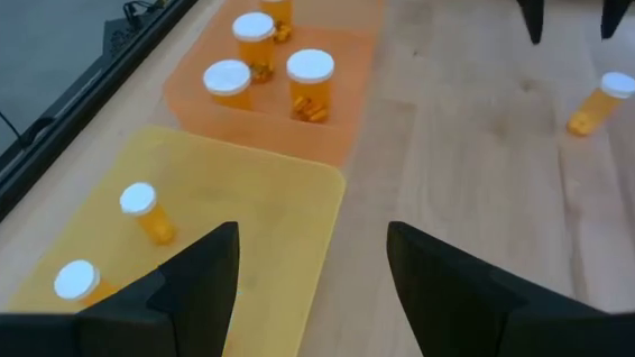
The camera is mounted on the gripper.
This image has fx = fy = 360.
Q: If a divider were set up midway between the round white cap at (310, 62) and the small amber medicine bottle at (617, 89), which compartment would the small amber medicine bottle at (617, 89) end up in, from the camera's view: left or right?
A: right
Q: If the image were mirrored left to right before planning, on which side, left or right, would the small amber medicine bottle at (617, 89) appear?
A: left
